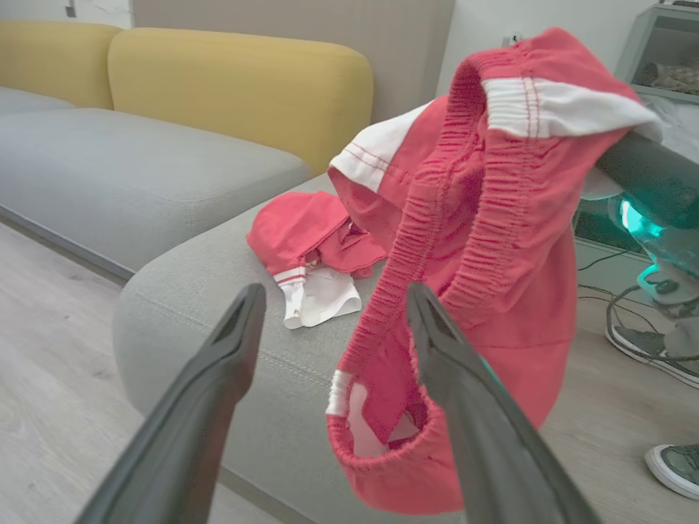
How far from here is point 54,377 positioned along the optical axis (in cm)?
73.2

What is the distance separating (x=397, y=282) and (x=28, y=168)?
1.266 m

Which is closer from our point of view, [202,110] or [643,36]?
[643,36]

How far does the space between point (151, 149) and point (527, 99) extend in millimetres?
1075

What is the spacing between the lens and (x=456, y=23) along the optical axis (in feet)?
4.371

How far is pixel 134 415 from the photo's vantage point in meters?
0.676

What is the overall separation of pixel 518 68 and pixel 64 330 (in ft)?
3.495

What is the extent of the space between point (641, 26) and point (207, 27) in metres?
1.591

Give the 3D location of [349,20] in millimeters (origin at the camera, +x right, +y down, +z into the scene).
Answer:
(0, -869, 1237)

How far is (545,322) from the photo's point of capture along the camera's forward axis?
0.533 ft

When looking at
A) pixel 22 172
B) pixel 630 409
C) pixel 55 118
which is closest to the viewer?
pixel 630 409

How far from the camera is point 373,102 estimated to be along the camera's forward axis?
131.6 centimetres

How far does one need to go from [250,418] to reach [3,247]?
121.6cm

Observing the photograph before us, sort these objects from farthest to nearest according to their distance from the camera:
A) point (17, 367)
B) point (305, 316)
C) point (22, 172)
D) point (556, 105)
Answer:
point (22, 172) → point (17, 367) → point (305, 316) → point (556, 105)

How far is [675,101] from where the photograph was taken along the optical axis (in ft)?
3.372

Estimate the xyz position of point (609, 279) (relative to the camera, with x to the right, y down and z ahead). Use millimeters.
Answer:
(937, 64, 1283)

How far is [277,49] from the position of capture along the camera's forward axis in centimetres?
115.7

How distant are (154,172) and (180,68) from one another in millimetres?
707

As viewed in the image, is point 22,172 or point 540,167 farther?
point 22,172

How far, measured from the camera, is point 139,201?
81.1 centimetres

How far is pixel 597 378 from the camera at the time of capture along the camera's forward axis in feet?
3.023

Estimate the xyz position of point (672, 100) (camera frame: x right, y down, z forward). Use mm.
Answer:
(976, -489, 1028)
